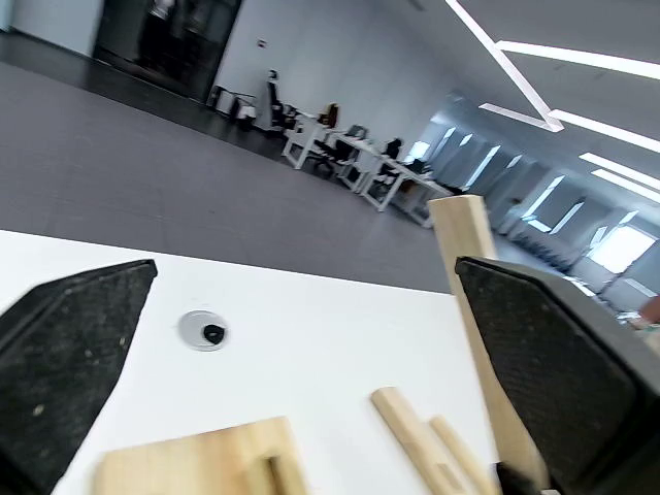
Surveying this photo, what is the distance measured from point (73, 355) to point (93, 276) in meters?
0.017

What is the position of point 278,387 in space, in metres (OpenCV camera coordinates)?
(-0.048, 0.130, 0.317)

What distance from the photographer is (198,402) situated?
10.54 inches

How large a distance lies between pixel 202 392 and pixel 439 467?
0.804 ft

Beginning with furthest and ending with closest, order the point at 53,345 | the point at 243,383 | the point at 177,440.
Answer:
the point at 243,383 → the point at 177,440 → the point at 53,345

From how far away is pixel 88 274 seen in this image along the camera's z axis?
70 mm

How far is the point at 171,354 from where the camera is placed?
29.6 cm

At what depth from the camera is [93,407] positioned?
69 mm

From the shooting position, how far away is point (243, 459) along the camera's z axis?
224mm

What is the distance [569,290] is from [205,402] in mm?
283

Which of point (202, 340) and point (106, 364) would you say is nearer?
point (106, 364)

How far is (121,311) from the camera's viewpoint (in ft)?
0.260

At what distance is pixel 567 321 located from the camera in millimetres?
56

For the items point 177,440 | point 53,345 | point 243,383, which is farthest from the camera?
point 243,383

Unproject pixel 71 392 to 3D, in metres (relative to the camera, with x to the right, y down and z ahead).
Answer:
(-0.052, 0.027, 0.063)

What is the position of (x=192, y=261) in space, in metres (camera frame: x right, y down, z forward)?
(-0.184, 0.003, 0.430)

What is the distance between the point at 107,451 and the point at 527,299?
0.861 ft

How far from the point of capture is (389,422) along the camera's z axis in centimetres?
34.3

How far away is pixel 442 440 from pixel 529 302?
0.348 m

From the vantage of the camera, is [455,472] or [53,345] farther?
[455,472]

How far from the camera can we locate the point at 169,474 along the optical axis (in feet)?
0.667

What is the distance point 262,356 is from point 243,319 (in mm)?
57

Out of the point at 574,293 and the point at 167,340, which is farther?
the point at 167,340
